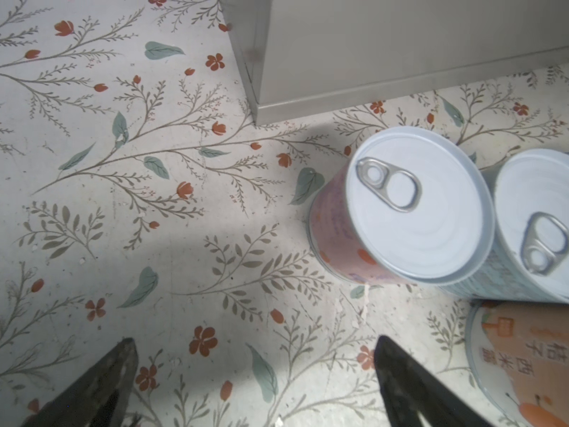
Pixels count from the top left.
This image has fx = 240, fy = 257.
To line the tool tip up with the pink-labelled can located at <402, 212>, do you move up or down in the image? Up
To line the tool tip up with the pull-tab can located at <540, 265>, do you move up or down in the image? Up
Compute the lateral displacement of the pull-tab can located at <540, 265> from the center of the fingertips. Right 0.138 meters
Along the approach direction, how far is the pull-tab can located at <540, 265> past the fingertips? 0.029 meters
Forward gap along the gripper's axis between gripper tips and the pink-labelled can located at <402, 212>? 0.041 meters
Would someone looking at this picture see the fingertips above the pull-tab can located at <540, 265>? No
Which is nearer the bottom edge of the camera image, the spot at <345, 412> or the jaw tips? The spot at <345, 412>
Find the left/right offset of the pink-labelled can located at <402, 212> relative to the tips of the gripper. Right 0.072 meters
